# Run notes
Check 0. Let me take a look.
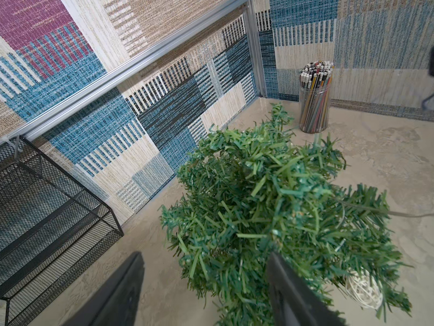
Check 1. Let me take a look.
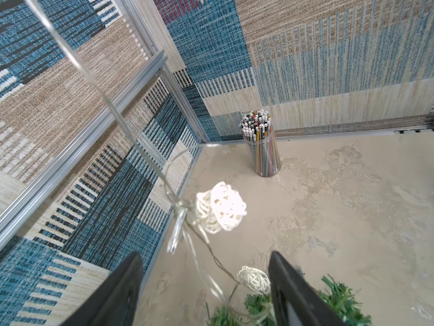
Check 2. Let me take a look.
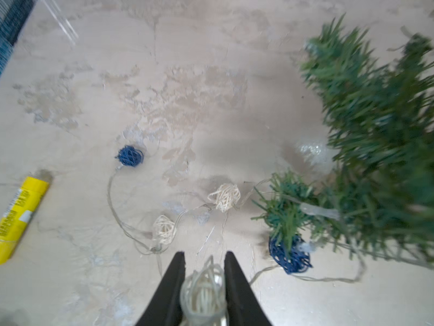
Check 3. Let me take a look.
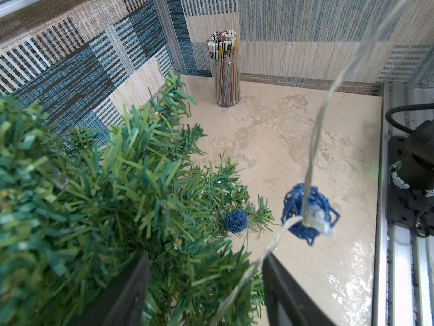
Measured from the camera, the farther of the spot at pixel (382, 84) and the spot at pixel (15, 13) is the spot at pixel (382, 84).
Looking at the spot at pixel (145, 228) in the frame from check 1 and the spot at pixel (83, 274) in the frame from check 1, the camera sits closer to the spot at pixel (83, 274) in the frame from check 1.
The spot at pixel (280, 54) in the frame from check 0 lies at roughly 0.75 m from the camera.
